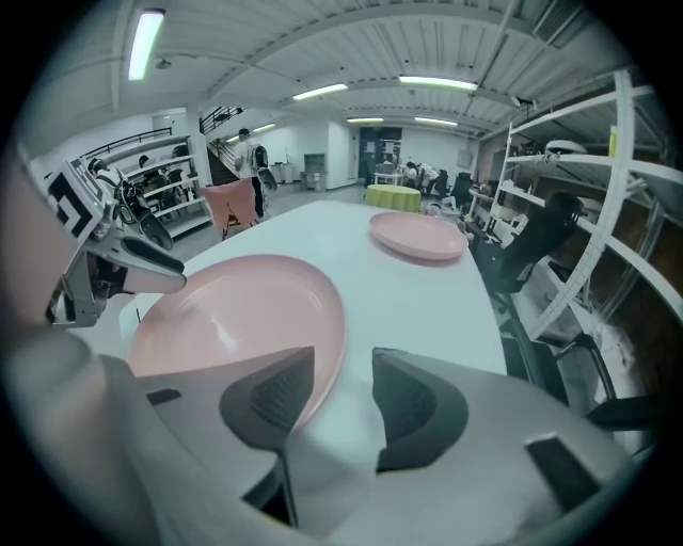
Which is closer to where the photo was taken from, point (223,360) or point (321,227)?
Point (223,360).
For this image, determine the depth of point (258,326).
17.4 centimetres.
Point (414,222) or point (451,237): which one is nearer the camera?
Point (451,237).
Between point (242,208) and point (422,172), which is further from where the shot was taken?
Point (422,172).
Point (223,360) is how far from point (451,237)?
53.4 centimetres.
